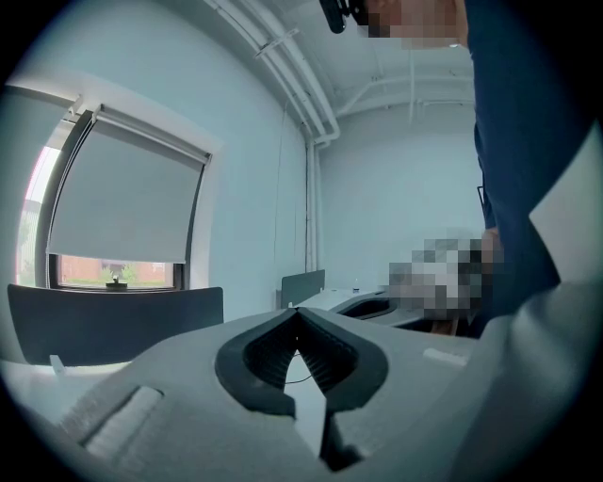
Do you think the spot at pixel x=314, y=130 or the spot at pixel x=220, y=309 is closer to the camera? the spot at pixel x=220, y=309
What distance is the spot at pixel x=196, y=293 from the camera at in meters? 0.46 metres
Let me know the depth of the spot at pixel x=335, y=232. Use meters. 1.72 metres
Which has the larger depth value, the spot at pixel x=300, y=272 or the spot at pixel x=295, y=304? the spot at pixel x=300, y=272
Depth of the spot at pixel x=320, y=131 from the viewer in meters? 1.61 metres
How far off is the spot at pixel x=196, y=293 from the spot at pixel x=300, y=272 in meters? 1.03 metres
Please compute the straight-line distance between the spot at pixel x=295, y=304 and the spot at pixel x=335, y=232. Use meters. 1.01 metres
